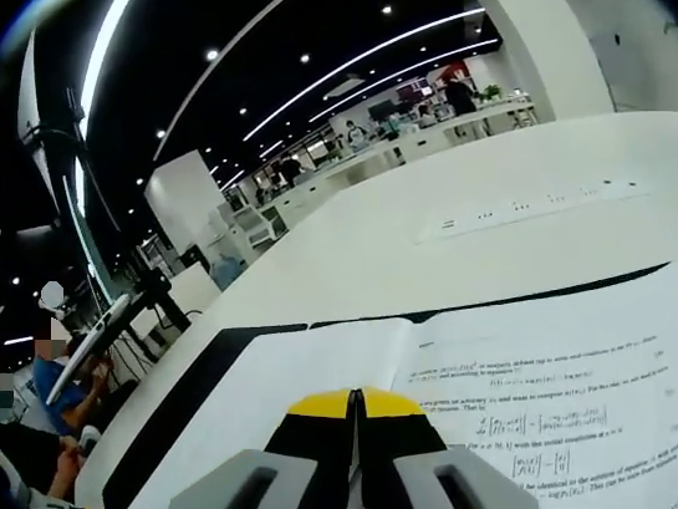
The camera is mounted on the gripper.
The distance of the surface at 177,293 from the surface at 183,426 is about 71.9 inches.
The camera is separated from the surface at 183,426 by 7.0 inches.
The camera is separated from the surface at 557,235 by 6.1 inches.
